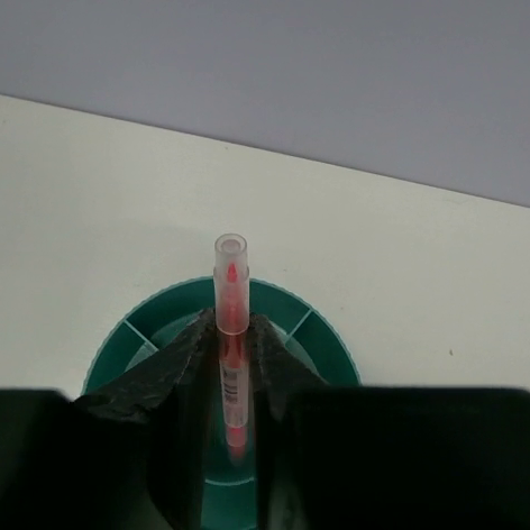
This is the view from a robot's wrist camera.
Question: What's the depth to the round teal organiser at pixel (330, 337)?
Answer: 246 millimeters

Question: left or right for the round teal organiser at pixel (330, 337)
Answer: Right

